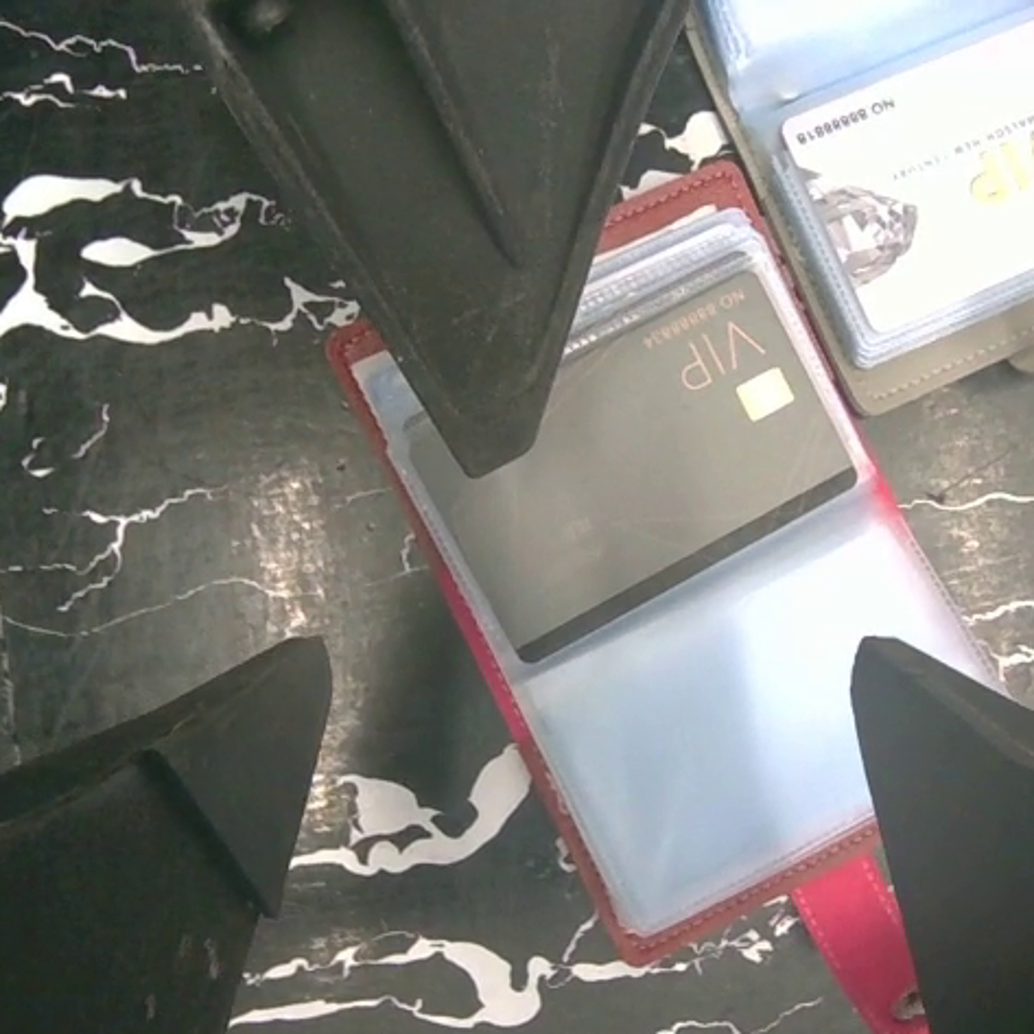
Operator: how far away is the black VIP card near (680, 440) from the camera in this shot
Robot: I'd say 8.2 inches.
